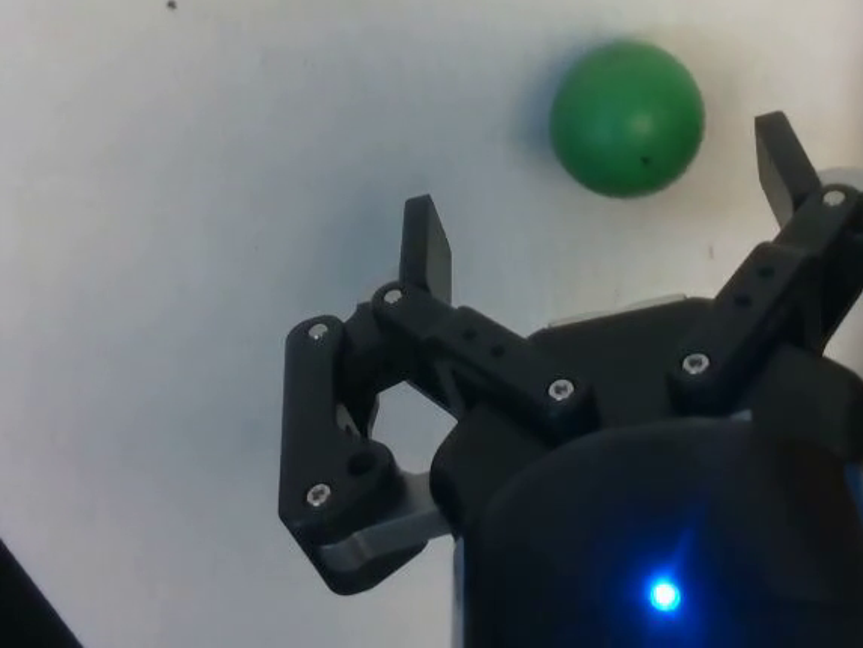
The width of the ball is 4.3 cm.
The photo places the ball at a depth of 24.5 cm.
